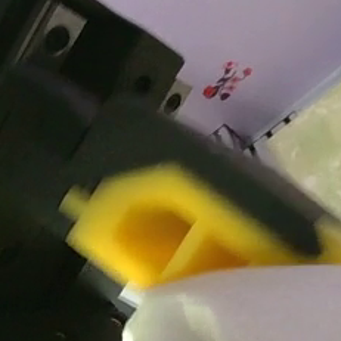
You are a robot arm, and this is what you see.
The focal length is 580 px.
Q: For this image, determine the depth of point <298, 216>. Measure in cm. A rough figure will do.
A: Point <298, 216> sits about 8 centimeters away.
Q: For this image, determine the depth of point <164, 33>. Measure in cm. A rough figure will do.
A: Point <164, 33> sits about 70 centimeters away.
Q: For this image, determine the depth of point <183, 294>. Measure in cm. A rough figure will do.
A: Point <183, 294> sits about 8 centimeters away.
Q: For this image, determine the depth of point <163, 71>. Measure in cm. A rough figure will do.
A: Point <163, 71> sits about 13 centimeters away.
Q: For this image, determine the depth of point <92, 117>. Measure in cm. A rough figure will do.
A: Point <92, 117> sits about 9 centimeters away.
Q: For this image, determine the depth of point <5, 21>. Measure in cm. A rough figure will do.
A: Point <5, 21> sits about 10 centimeters away.
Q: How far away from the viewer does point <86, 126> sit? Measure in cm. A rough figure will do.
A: About 9 centimeters.
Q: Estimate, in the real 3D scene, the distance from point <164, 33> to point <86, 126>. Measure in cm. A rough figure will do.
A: Close to 62 centimeters.
